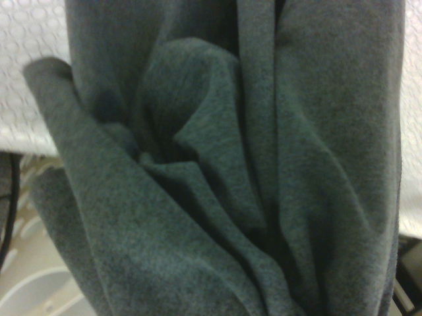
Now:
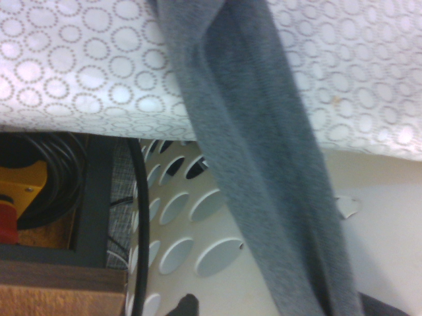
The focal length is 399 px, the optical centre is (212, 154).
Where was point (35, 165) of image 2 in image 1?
out of view
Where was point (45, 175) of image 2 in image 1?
out of view
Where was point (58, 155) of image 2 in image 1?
out of view
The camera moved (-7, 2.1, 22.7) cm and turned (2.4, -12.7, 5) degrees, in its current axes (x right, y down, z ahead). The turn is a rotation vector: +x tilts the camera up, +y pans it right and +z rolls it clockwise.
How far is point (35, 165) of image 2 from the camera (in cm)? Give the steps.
Same point in image 1: out of view, so can't triangulate
Estimated depth ≈ 44.1 cm
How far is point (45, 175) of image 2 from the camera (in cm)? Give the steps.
Same point in image 1: out of view, so can't triangulate
Estimated depth ≈ 43.8 cm
